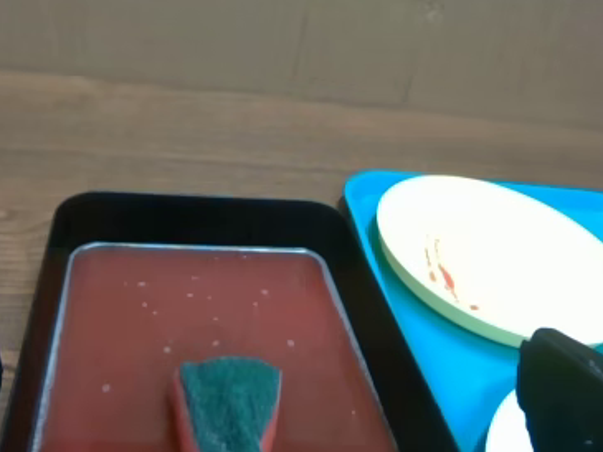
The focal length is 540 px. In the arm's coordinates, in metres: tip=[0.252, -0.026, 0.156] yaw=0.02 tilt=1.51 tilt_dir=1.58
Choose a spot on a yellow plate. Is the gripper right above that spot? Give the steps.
Yellow plate: at (511, 269)
Going straight down, the gripper lands: below the picture
Offset right in the picture ≈ 0.223 m
Offset up in the picture ≈ 0.249 m
Picture right, in the arm's axes = (cos(yaw), sin(yaw)) = (cos(0.02), sin(0.02)) = (1.000, 0.020)
Picture up, in the arm's axes = (-sin(yaw), cos(yaw)) = (-0.020, 1.000)
Move = offset right × picture right + offset up × picture up = 0.223 × (1.000, 0.020) + 0.249 × (-0.020, 1.000) = (0.218, 0.253) m
Goal = tip + move = (0.252, -0.026) + (0.218, 0.253) = (0.470, 0.227) m
Length of the move = √(0.218² + 0.253²) = 0.334 m
Lined up (within 0.02 m)? 0.334 ≥ 0.02, so no
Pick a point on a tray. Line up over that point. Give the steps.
Tray: at (147, 228)
Going straight down, the gripper lands: below the picture
Offset right in the picture ≈ -0.049 m
Offset up in the picture ≈ 0.217 m
Picture right, in the arm's axes = (cos(yaw), sin(yaw)) = (cos(0.02), sin(0.02)) = (1.000, 0.020)
Picture up, in the arm's axes = (-sin(yaw), cos(yaw)) = (-0.020, 1.000)
Move = offset right × picture right + offset up × picture up = -0.049 × (1.000, 0.020) + 0.217 × (-0.020, 1.000) = (-0.053, 0.216) m
Goal = tip + move = (0.252, -0.026) + (-0.053, 0.216) = (0.199, 0.190) m
Length of the move = √((-0.053)² + 0.216²) = 0.222 m
Lined up before the move (within 0.02 m)? 0.222 ≥ 0.02, so no
